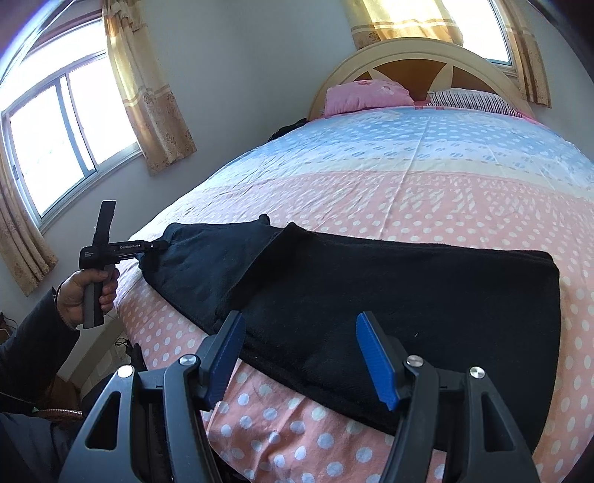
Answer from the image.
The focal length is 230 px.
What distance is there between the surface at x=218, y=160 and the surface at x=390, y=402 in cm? Best guess: 193.0 cm.
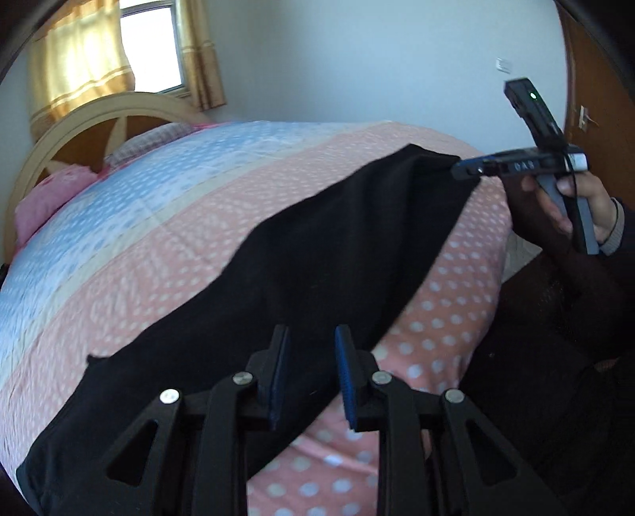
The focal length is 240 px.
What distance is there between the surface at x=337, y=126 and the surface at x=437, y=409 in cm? Best guess: 89.7 cm.
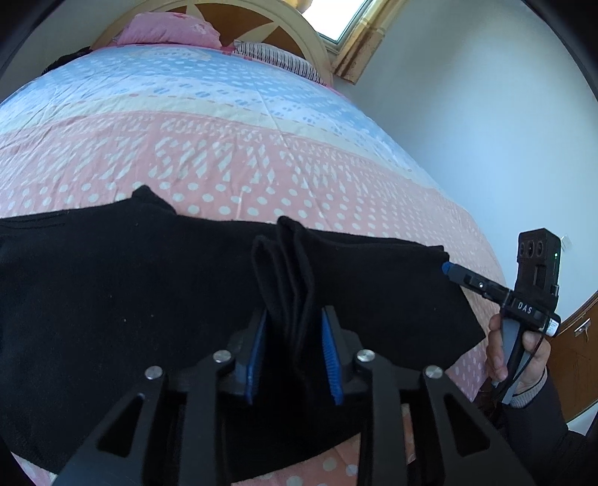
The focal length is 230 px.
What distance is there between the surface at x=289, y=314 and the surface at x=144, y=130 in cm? Best guess: 25.0 cm.
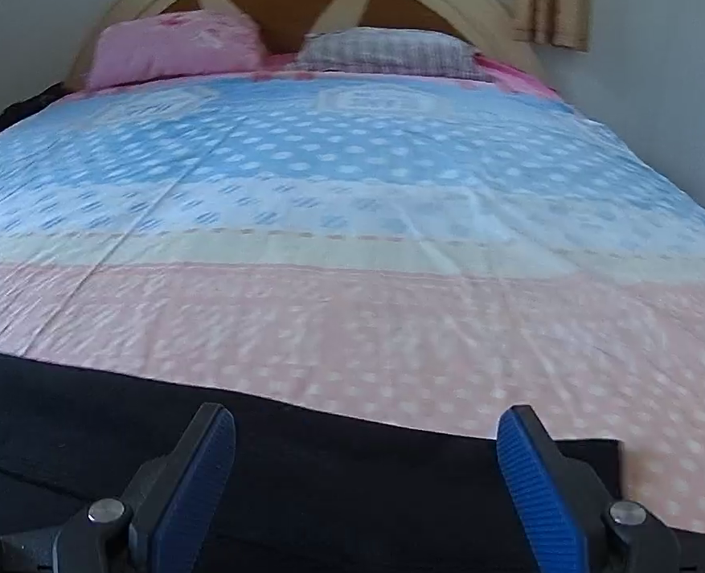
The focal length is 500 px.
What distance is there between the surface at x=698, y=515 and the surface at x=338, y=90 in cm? Best guess: 118.8 cm.
